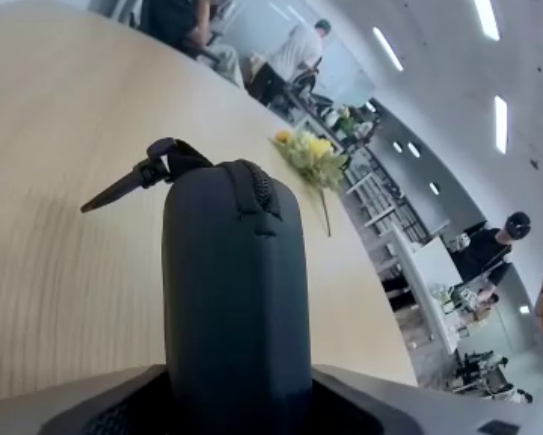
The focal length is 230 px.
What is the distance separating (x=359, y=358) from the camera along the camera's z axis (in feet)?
0.950

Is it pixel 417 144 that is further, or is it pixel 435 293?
pixel 417 144

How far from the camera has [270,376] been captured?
7.1cm

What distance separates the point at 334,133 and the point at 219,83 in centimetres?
234.1

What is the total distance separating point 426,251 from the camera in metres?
1.471

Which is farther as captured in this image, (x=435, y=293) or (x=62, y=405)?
(x=435, y=293)

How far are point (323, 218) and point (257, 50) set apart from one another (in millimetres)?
5091

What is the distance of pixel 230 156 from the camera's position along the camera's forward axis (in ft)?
1.193

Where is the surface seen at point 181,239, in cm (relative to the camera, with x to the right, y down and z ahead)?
(-3.4, 0.8, 8.1)

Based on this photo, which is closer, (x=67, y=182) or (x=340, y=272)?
(x=67, y=182)

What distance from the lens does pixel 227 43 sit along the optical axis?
13.291 feet

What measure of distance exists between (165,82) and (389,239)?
5.073ft

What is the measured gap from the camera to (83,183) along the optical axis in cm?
15.0

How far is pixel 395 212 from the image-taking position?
4.723 meters

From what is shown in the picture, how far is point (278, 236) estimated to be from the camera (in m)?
0.086

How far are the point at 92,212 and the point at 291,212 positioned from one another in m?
0.150

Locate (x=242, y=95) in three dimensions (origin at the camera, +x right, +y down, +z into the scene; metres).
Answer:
(-0.084, -0.397, 0.714)
